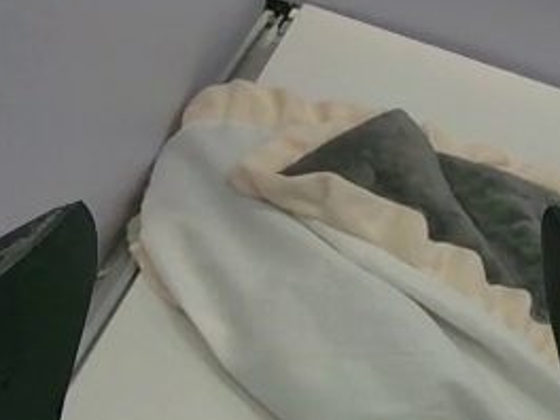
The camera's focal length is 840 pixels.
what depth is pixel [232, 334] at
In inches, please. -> It's about 25.4 inches away.
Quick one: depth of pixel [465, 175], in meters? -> I'd say 0.759 meters.
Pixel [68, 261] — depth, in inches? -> Somewhere near 5.5 inches.
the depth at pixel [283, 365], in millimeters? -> That's 611 millimeters.
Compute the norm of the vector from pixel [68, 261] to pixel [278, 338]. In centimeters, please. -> Just about 48.8 centimeters.
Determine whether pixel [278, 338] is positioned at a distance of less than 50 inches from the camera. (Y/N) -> Y
